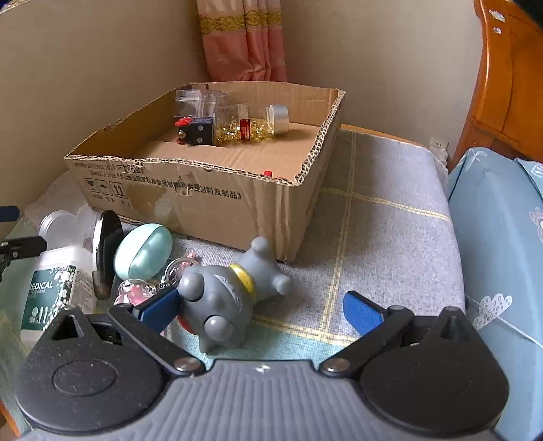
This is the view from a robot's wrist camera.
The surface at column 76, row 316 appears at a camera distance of 6.9 cm.
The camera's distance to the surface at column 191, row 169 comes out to 15.2 cm.
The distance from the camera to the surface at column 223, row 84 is 33.8 cm.
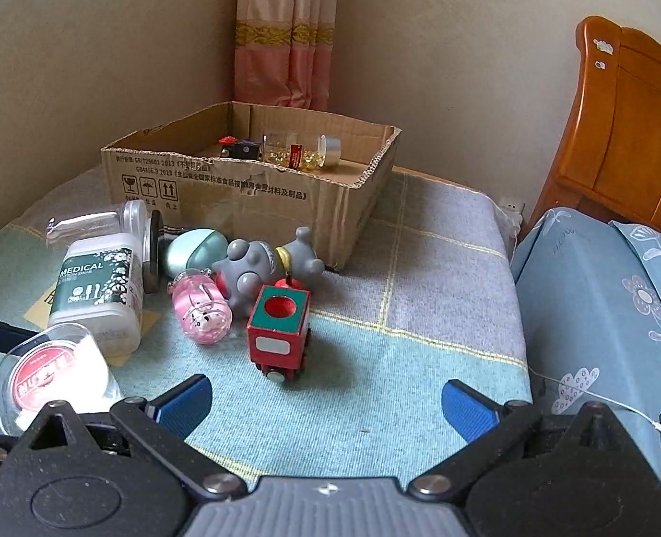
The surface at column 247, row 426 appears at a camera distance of 17.5 cm.
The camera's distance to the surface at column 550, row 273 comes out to 73.2 cm.
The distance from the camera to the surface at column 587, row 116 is 69.2 cm.
